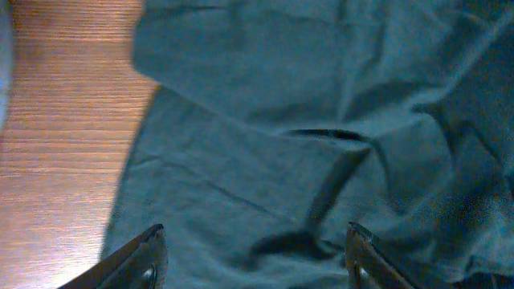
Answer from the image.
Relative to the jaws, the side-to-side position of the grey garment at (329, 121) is 6.2 cm to the right.
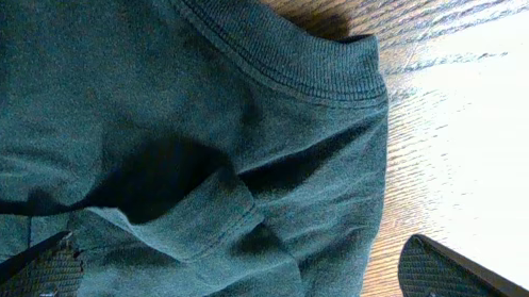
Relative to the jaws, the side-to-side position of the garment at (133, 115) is 4.6 cm to the left.
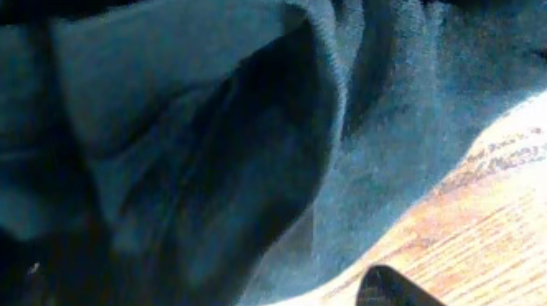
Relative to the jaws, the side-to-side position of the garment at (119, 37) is 1.1 cm to the left.
